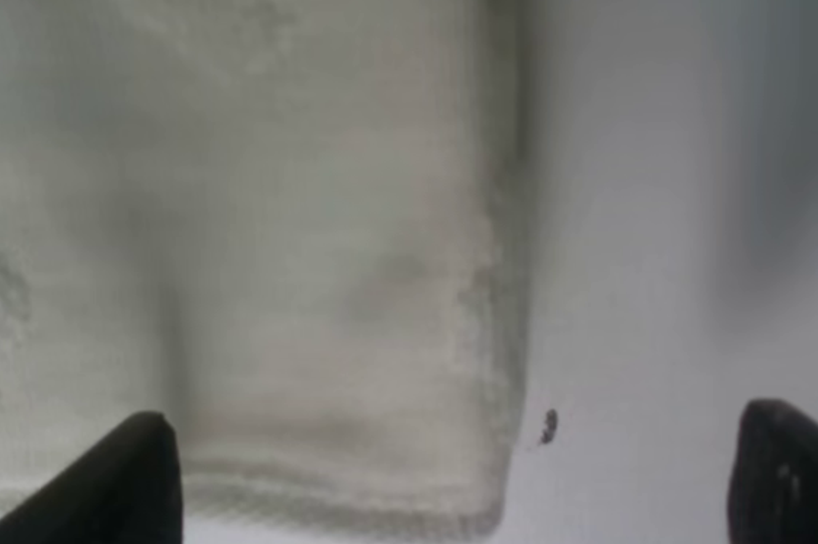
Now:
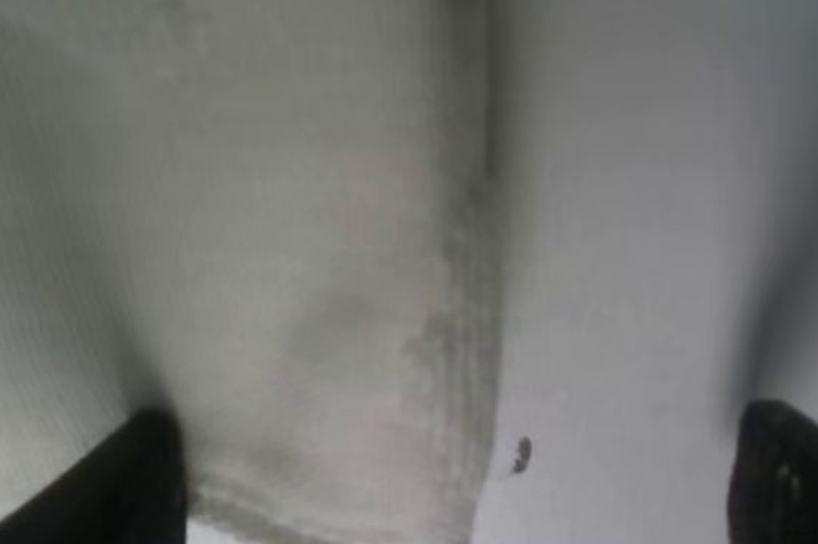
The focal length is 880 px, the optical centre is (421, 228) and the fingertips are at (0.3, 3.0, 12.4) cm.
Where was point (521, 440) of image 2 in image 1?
[549, 411]
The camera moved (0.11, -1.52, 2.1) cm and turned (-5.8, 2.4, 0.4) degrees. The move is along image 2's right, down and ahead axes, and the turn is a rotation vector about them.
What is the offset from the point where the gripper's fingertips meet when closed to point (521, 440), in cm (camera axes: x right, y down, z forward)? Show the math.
Match in image 1: (549, 411)
Lens distortion: small
Corrected for the turn = (549, 411) rotated by (5.8, -2.4, -0.4) degrees = (511, 318)
Disparity in y = 318 - 440 = -122 px
Pixels from centre = 318 - 228 = 90 px
Depth = (focal length * move down - pixels from centre * move ahead) / disparity = (880 * (-1.52) - 90 * 2.1) / (-122) = (-1337.6 - 189) / (-122) = -1526.6 / (-122) = 12.5 cm
Right of the camera = (x - centre x) * depth / focal length = (521 - 421) * 12.5 / 880 = 1.4 cm
Down from the camera = (y - centre y) * depth / focal length = (440 - 228) * 12.5 / 880 = 3.0 cm
Offset = (right, down, depth) - fingertips = (1.4, 3.0, 12.5) - (0.3, 3.0, 12.4) = (1.1, 0.0, 0.1) cm
Would closing now pinch that exact spot? yes
